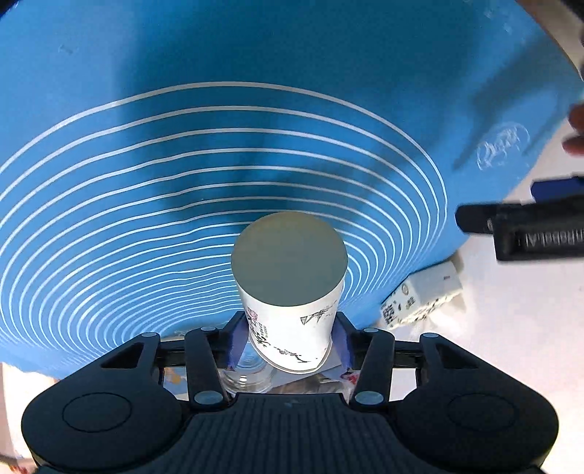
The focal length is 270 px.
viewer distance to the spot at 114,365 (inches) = 2.7
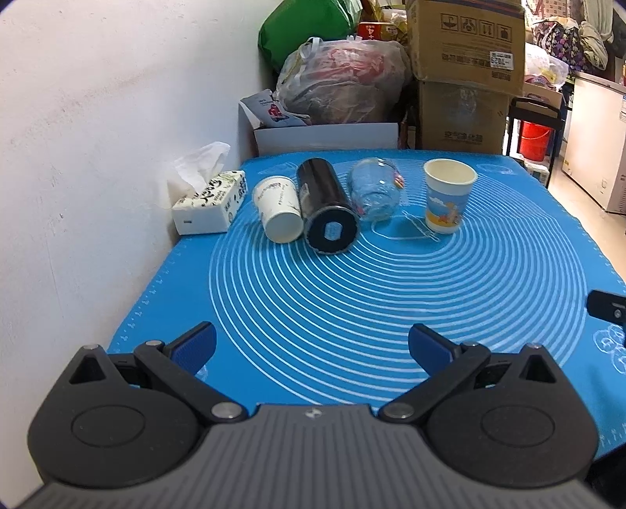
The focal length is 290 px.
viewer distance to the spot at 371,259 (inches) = 13.8
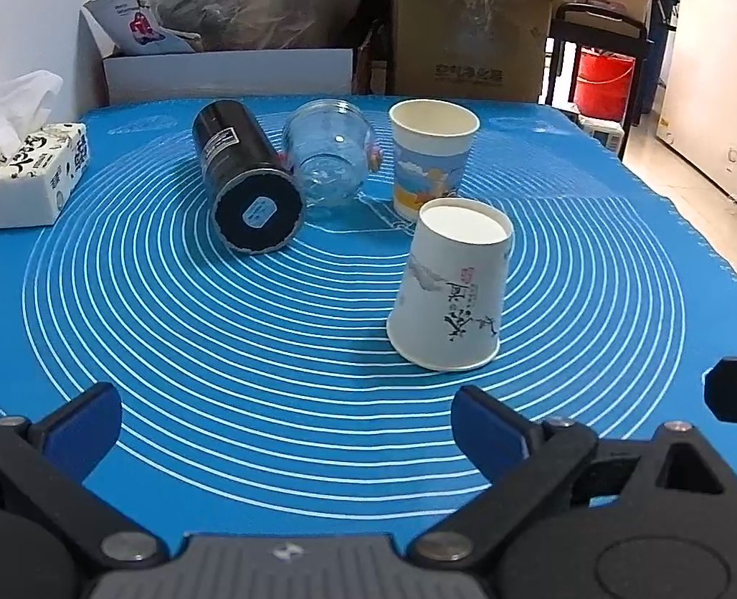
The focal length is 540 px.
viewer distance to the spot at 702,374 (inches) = 12.1
